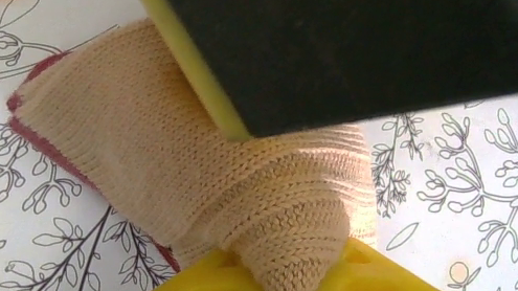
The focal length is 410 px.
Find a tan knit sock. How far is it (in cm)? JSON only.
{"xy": [282, 202], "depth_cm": 7.2}
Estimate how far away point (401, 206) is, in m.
0.14
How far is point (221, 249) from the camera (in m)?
0.08
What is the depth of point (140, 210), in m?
0.09
